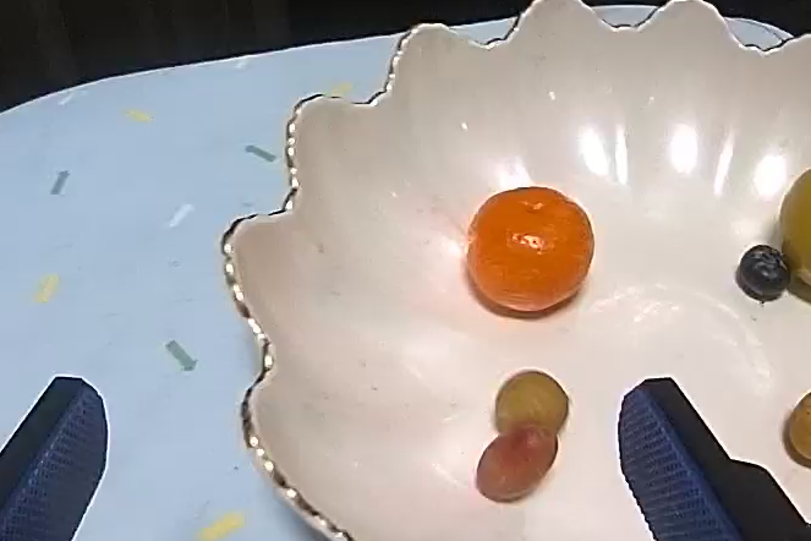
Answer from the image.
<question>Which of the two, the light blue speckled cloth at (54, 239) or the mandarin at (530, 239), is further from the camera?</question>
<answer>The light blue speckled cloth is deeper.</answer>
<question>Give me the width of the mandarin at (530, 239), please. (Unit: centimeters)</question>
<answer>About 4.4 centimeters, judging by the image.</answer>
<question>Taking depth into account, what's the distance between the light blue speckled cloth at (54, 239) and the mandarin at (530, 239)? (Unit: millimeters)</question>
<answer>About 196 millimeters apart.</answer>
